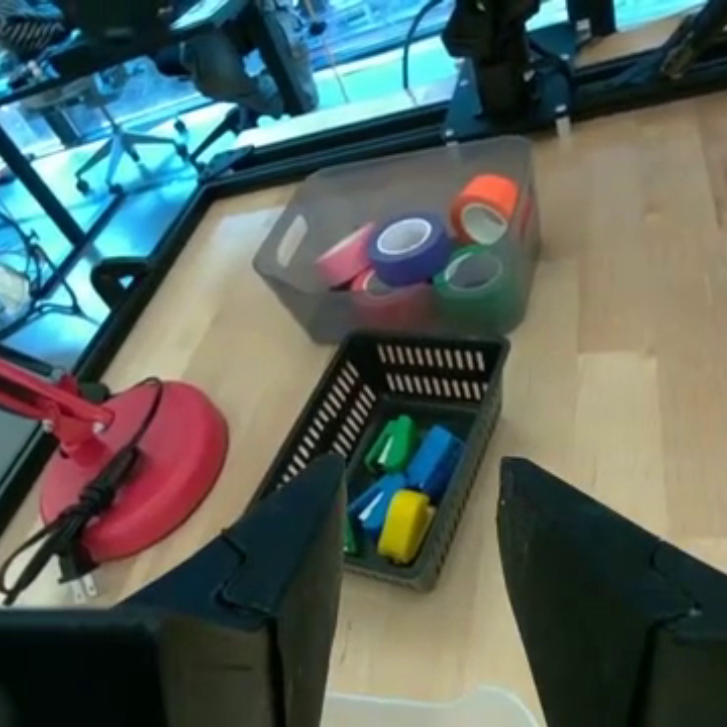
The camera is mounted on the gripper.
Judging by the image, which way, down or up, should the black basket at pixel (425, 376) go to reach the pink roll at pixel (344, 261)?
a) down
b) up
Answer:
b
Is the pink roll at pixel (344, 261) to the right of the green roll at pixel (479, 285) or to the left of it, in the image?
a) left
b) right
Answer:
a
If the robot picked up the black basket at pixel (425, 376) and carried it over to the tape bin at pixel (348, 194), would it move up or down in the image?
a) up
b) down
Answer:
a
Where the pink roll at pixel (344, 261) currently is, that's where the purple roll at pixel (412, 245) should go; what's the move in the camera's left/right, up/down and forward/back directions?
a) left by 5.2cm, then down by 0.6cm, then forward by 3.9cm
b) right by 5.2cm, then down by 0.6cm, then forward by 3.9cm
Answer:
a
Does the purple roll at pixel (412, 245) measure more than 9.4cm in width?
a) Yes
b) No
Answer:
b
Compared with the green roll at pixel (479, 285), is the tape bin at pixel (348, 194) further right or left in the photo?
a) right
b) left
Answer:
b
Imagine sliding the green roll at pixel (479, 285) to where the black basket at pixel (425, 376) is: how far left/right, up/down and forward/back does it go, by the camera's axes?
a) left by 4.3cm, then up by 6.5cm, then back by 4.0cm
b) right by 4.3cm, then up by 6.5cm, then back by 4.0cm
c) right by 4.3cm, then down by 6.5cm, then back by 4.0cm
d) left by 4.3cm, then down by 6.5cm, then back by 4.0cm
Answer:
d
